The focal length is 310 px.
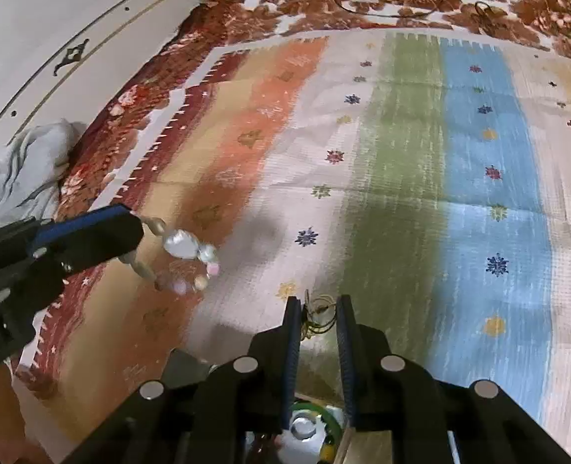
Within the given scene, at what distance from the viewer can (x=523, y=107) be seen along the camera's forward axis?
309 millimetres

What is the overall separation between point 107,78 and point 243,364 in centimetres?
96.6

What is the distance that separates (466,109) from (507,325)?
0.950 ft

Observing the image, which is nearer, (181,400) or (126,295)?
(181,400)

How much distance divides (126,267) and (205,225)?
12.7 cm

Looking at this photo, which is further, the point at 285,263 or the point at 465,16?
the point at 465,16

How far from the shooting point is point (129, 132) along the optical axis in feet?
1.851

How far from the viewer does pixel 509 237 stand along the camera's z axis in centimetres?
23.8

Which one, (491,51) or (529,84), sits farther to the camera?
(491,51)

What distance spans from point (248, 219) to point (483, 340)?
0.888 feet

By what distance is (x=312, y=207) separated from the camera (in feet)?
1.076

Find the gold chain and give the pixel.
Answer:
(321, 314)

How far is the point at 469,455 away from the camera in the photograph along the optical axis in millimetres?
45

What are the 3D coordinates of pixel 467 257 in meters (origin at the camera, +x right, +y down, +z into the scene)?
(0.167, 0.024, 0.245)

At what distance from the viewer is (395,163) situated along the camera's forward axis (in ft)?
1.072

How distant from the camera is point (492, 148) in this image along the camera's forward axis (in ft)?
0.961

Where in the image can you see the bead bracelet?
[181,250]

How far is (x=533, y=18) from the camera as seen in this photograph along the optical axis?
1.338 ft

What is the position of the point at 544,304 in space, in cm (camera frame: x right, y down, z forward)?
(22.9, 6.6, 19.4)
